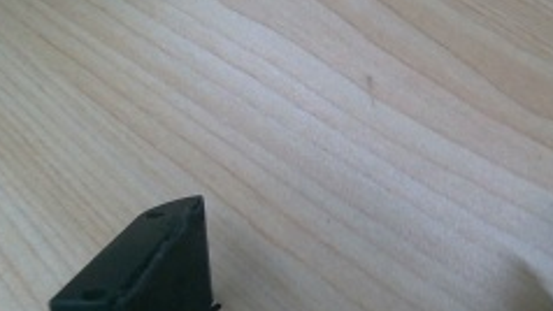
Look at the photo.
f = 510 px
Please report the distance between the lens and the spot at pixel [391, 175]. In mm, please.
~116 mm.

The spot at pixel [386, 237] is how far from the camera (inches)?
~4.3 in.

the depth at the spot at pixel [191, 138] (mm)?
~124 mm.

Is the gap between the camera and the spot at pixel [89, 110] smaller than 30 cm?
Yes.

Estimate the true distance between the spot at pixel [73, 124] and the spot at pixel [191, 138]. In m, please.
~0.028 m.

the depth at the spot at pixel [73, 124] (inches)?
~5.0 in.

